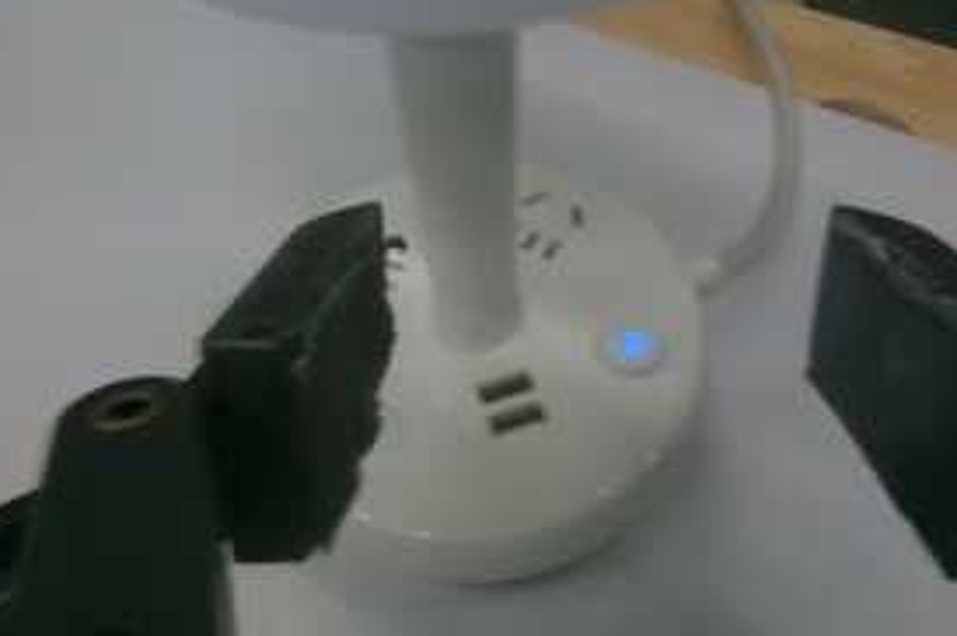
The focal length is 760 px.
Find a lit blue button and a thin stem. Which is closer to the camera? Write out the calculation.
Lit blue button: at (633, 344), depth ≈ 18.6 cm
Thin stem: at (459, 197), depth ≈ 15.1 cm
Comparison: 15.1 < 18.6
Answer: thin stem
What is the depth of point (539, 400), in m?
0.18
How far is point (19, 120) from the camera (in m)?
0.29
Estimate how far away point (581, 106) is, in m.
0.30
